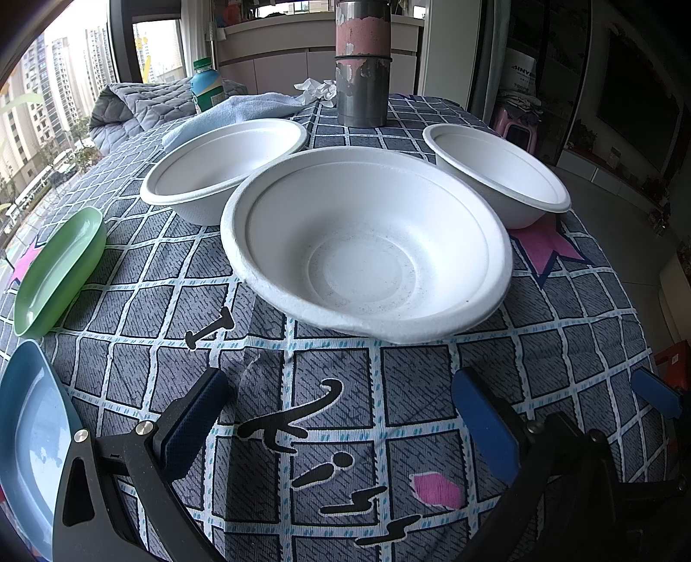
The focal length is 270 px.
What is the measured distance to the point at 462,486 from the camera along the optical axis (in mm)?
99

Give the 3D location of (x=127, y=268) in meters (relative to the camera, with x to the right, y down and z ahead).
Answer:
(-0.190, -0.024, 0.182)

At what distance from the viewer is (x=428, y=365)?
5.50 inches

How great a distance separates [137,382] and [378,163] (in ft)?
0.743

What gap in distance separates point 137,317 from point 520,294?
286 millimetres

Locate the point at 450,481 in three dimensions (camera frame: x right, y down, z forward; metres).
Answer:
(0.056, 0.094, 0.102)

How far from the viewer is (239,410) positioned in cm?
12.4

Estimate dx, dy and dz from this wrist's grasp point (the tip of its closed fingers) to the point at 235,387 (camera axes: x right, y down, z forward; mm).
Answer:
(-57, 15, 1)

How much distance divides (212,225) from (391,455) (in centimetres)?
20.8

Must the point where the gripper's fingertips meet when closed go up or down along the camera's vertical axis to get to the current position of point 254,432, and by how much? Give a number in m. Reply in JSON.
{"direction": "down", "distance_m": 0.035}

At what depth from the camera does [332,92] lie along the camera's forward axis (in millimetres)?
408

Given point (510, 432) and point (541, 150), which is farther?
point (541, 150)

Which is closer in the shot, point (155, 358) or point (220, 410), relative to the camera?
point (220, 410)

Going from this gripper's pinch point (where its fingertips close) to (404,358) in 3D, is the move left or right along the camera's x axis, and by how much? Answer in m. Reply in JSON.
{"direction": "right", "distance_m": 0.036}

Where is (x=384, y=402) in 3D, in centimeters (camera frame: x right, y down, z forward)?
(2.3, 5.5, 12.9)

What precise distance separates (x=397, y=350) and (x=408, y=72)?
1980 mm

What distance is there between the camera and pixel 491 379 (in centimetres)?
13.3

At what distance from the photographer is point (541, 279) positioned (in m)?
0.176

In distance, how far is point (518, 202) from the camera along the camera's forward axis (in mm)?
163

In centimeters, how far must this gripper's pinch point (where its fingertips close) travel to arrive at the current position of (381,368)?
2.5

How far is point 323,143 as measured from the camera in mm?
310

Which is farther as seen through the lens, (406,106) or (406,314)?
(406,106)

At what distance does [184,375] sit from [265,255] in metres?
0.086

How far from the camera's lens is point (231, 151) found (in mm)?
240

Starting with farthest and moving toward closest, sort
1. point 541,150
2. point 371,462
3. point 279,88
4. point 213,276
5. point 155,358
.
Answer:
point 541,150 > point 279,88 > point 213,276 > point 155,358 > point 371,462

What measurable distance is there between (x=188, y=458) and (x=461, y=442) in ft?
0.419

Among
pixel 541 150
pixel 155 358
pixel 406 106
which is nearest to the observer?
pixel 155 358
